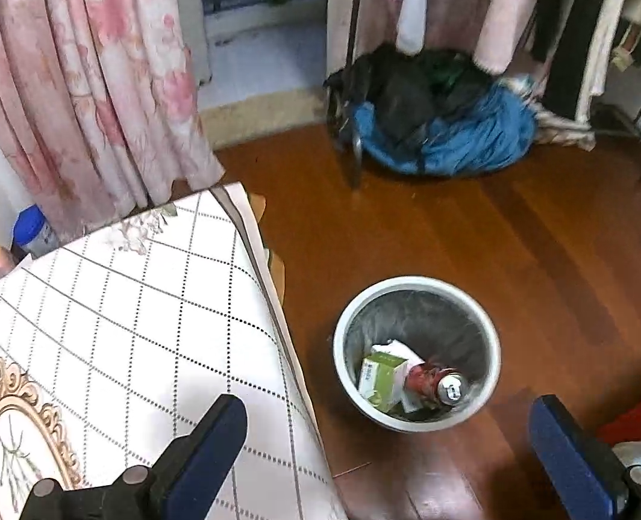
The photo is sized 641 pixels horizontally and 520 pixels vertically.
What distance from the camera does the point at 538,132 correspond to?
3.932ft

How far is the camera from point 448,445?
658 mm

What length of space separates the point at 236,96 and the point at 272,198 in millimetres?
710

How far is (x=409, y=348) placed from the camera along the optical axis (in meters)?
0.69

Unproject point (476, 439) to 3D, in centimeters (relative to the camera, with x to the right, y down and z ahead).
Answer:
(31.7, 37.6, 65.8)

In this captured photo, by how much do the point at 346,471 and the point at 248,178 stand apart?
2.862ft

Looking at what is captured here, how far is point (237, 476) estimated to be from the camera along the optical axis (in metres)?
0.28

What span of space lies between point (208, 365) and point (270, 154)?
0.97 meters

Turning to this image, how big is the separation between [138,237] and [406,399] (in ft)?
1.72

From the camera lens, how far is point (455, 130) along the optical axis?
0.94 m

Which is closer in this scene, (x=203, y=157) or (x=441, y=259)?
(x=441, y=259)

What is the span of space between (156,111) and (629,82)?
194.9 cm

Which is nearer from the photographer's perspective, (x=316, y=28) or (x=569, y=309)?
(x=569, y=309)

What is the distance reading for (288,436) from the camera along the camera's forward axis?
0.30 m

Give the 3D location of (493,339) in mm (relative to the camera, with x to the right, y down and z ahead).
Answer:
(259, 120, 507)

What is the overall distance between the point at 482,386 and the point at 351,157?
2.538 ft

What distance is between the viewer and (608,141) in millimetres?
1285

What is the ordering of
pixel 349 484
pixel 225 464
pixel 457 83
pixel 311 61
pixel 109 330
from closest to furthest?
pixel 225 464
pixel 109 330
pixel 349 484
pixel 457 83
pixel 311 61

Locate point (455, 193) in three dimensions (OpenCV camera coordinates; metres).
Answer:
(0.404, -0.209, 1.060)

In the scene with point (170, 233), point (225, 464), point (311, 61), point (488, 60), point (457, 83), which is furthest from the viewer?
point (311, 61)

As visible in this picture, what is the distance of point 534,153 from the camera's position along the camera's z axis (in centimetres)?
119.0

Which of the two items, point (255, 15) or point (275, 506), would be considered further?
point (255, 15)

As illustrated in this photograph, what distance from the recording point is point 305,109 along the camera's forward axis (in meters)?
1.36
